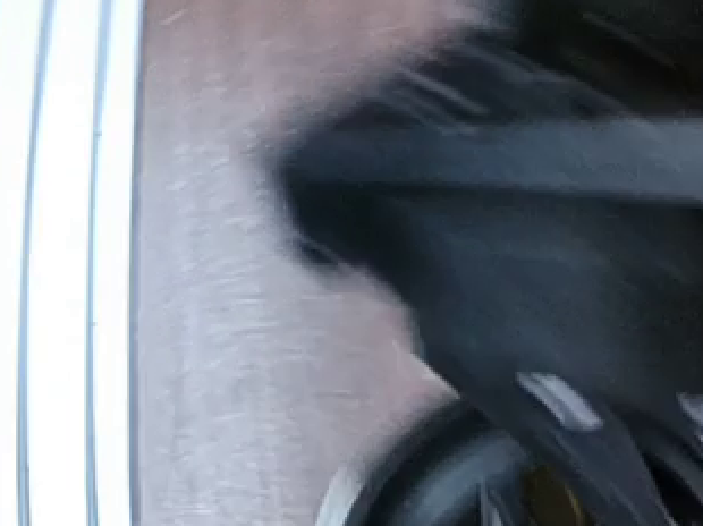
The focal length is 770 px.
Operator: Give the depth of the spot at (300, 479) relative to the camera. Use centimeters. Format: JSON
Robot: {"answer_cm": 25.6}
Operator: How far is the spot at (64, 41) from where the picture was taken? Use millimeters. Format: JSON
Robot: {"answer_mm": 314}
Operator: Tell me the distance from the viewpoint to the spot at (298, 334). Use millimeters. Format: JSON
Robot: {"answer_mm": 269}
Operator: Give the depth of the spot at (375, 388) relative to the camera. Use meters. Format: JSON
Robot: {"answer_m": 0.261}
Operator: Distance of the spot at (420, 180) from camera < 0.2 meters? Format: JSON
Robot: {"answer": true}
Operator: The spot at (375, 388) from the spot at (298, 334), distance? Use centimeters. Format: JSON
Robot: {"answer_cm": 3.3}
